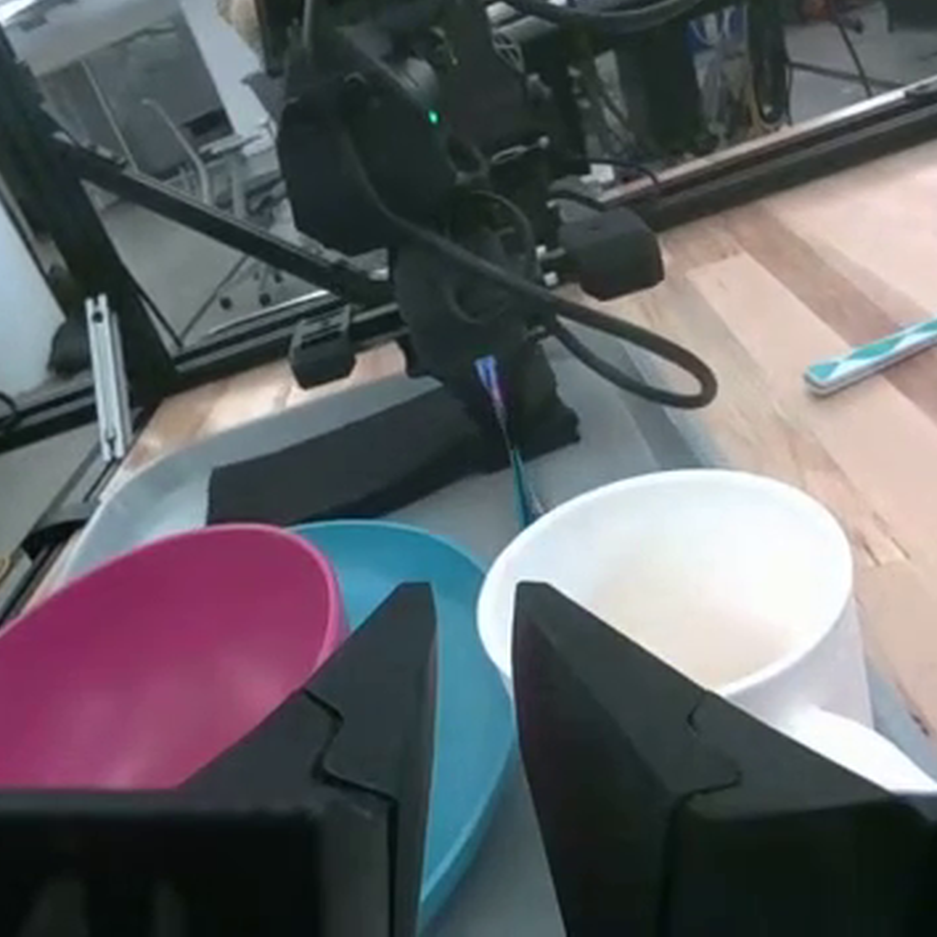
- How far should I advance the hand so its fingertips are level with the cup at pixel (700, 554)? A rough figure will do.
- 12 cm
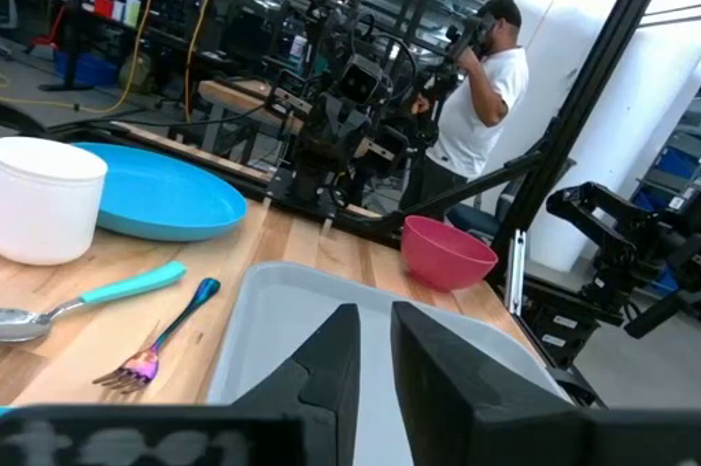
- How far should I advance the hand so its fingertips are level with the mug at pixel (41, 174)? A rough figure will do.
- 25 cm
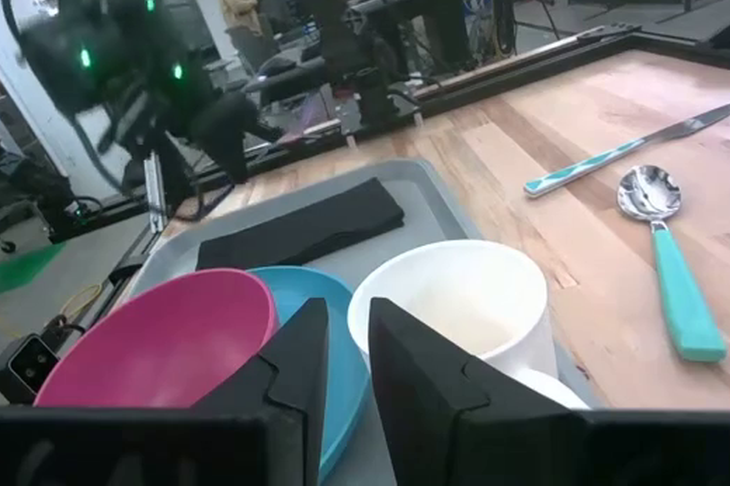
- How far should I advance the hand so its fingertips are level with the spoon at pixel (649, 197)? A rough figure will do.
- 24 cm
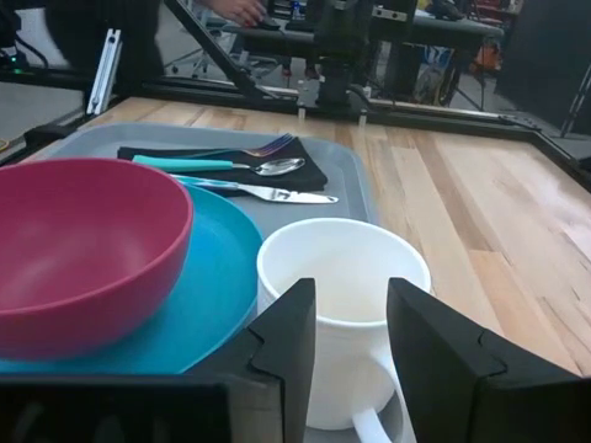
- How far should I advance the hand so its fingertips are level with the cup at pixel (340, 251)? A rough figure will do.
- 12 cm
